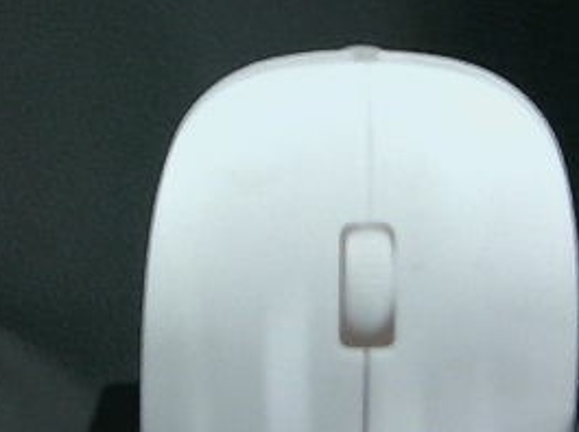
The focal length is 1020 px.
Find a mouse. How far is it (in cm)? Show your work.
Position in the image: (361, 326)
Opposite edges: (145, 317), (577, 317)
Apparent size = 577 - 145 = 432 px
True size: about 5.8 cm
Distance from the camera = focal length * true size / apparent size = 1020 * 5.8 / 432 = 13.7 cm
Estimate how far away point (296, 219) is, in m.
0.14
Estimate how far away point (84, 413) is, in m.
0.23
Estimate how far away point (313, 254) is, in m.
0.14
